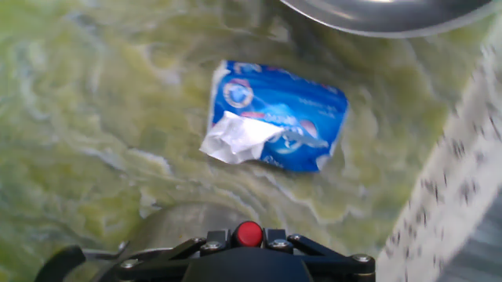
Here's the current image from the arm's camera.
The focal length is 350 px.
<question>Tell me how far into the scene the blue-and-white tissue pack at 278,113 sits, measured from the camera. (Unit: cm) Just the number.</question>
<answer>38.1</answer>
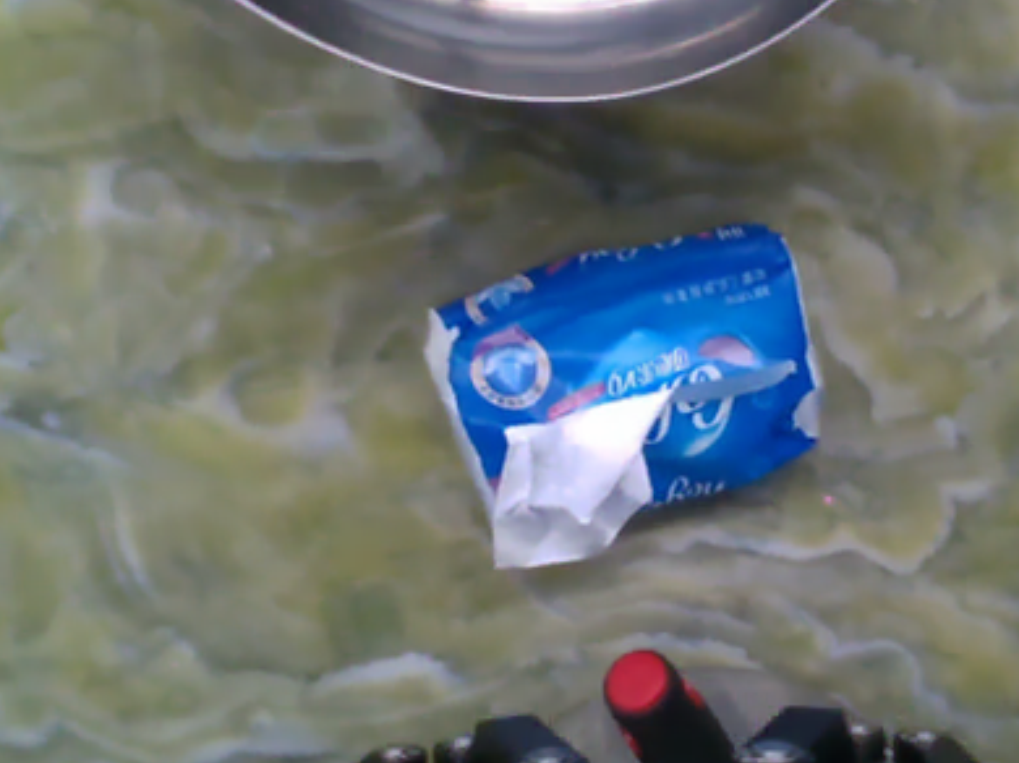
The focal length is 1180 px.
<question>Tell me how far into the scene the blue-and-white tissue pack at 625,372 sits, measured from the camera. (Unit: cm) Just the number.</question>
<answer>45.6</answer>
